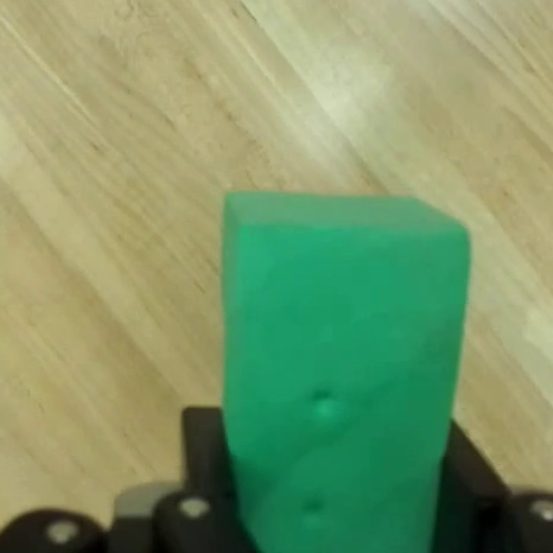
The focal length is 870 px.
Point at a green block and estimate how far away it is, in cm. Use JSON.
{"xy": [343, 265], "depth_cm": 13.6}
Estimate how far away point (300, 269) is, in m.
0.137
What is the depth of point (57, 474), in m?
0.453
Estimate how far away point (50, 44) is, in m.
0.376
